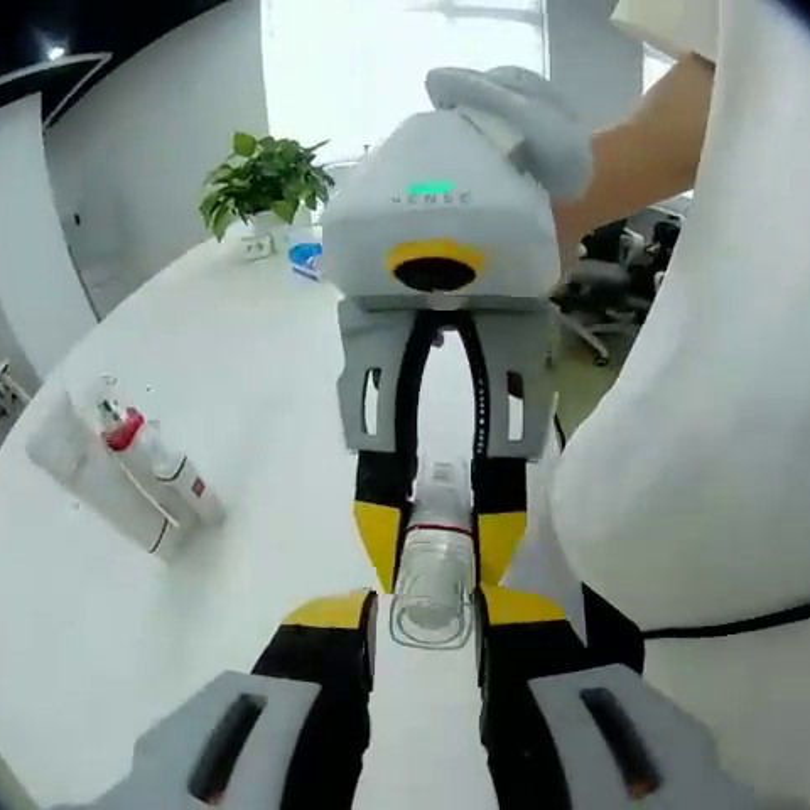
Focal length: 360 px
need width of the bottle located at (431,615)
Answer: The physical width of the bottle located at (431,615) comes out to 2.7 cm.
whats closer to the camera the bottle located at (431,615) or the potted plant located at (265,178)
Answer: Depth-wise, of the bottle located at (431,615) and the potted plant located at (265,178), the nearer is the bottle.
